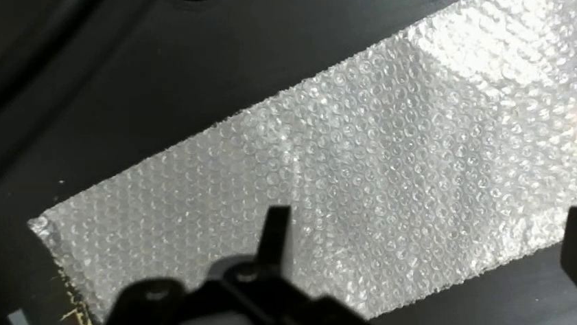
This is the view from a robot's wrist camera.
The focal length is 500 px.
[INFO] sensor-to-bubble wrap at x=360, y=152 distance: 425 mm
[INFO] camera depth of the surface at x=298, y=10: 421 mm
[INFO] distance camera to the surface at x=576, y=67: 393 mm
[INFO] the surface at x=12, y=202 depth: 482 mm
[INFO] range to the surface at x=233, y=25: 430 mm
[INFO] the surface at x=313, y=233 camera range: 440 mm
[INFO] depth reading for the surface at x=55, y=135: 466 mm
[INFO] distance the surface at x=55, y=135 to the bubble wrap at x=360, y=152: 271 mm
